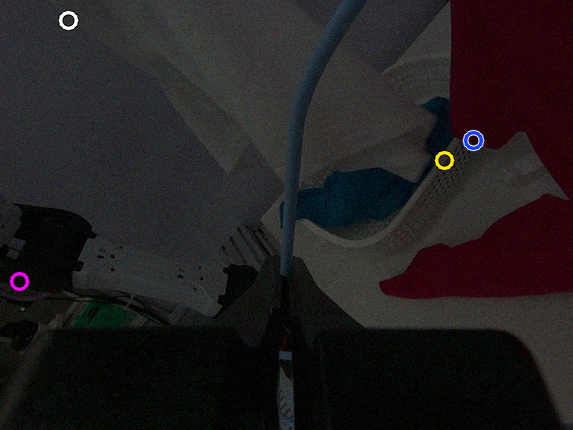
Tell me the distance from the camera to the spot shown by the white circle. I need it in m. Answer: 0.551 m
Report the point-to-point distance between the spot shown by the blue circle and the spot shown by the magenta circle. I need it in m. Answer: 0.568 m
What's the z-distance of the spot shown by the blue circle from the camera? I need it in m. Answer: 0.423 m
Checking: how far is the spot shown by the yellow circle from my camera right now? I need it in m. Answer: 0.460 m
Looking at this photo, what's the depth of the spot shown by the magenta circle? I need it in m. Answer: 0.408 m
